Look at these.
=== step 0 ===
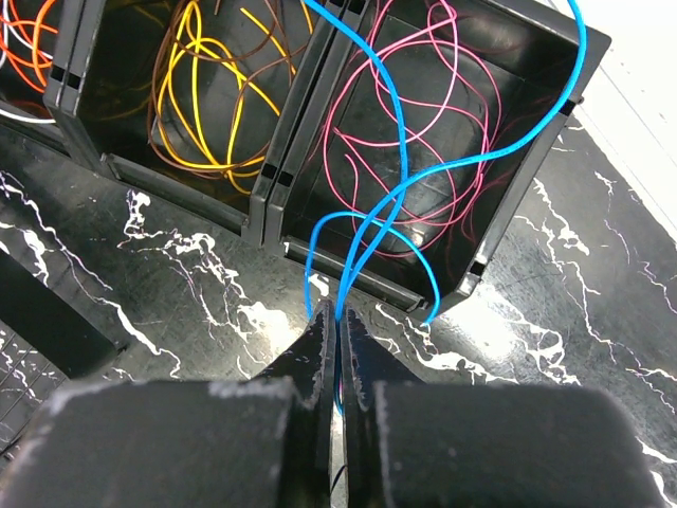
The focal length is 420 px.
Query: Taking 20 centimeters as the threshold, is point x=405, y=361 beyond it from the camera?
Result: yes
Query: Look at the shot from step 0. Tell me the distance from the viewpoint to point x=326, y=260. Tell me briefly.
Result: I'd say 26 centimeters.
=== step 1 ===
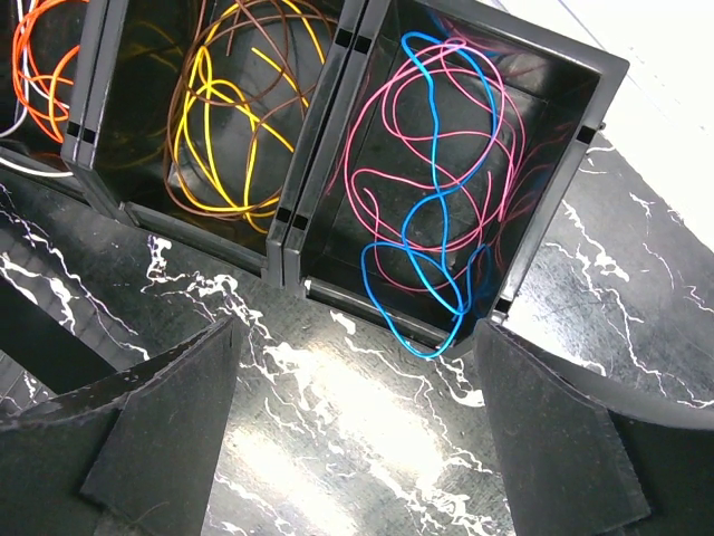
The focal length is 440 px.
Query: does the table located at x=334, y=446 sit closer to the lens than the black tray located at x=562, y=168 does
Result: no
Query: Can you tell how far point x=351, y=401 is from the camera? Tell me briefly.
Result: I'd estimate 33 centimeters.
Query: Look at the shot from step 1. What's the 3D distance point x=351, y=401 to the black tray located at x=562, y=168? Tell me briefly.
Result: I'd say 22 centimeters.
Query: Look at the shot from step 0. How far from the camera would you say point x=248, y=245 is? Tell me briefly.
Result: Maybe 31 centimeters.
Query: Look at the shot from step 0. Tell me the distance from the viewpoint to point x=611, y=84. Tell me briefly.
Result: Point x=611, y=84 sits about 27 centimeters away.
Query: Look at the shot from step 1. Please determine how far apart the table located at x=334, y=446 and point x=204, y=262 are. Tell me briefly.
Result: 17 centimeters
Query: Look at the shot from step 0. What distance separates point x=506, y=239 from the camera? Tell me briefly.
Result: It's about 29 centimeters away.
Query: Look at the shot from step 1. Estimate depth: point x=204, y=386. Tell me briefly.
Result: 12 centimeters, roughly.
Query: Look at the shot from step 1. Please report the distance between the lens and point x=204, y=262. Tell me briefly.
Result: I'd estimate 32 centimeters.
